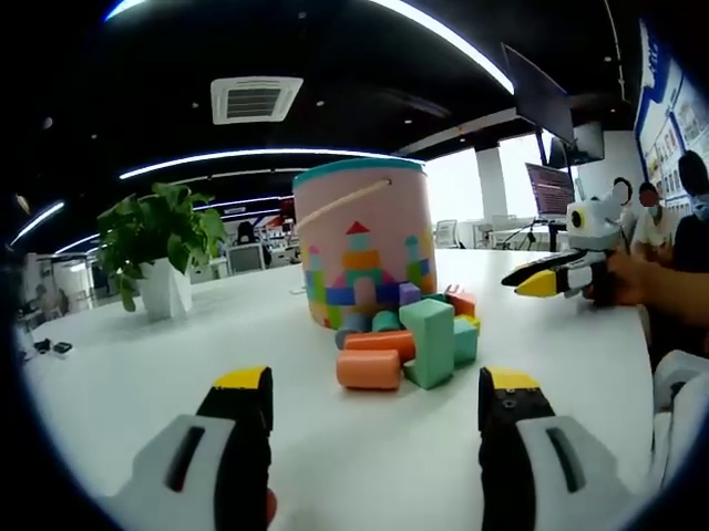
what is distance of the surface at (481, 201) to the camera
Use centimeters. about 435.0cm
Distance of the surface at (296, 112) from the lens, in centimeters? about 266.7cm
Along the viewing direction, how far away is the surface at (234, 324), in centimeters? about 32.4cm
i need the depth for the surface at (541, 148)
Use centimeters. about 74.6cm
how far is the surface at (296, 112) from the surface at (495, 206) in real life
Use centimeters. about 395.5cm
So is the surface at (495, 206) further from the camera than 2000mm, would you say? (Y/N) Y
